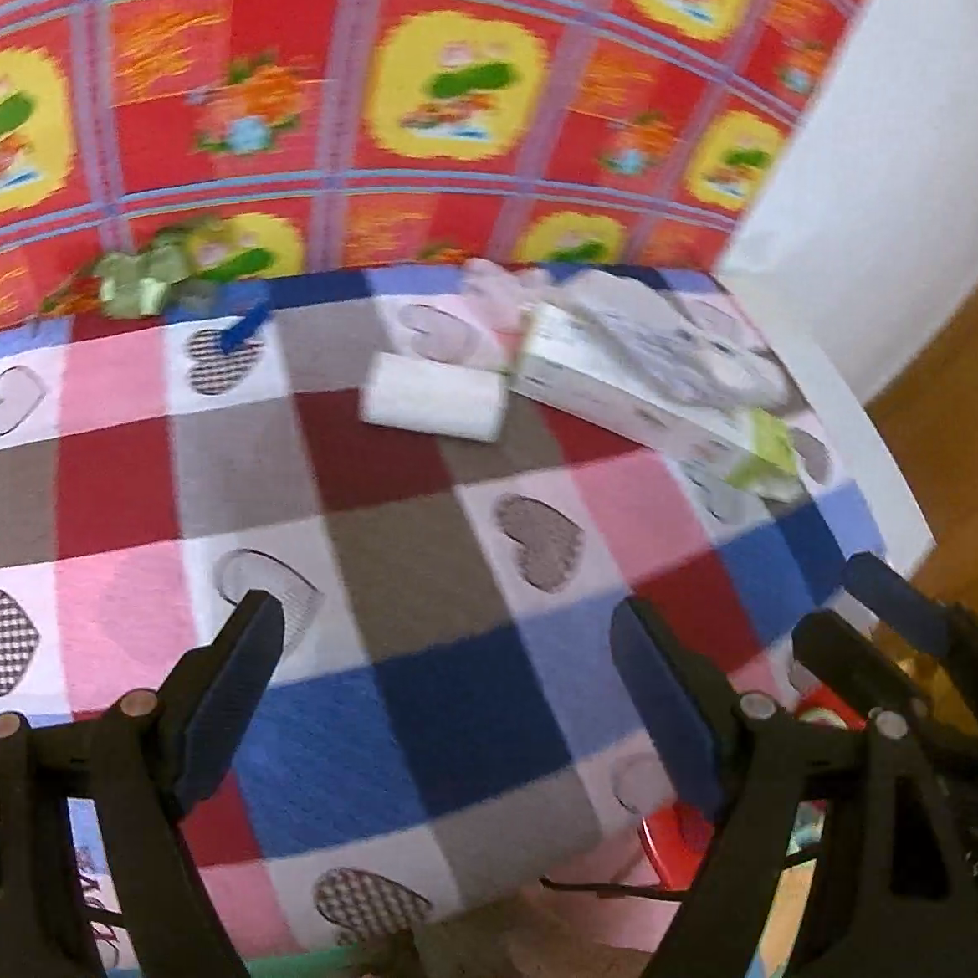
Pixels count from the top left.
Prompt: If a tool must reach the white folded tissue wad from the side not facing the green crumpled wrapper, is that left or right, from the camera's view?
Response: right

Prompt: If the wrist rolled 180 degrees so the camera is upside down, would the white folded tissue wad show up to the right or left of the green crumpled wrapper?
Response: left

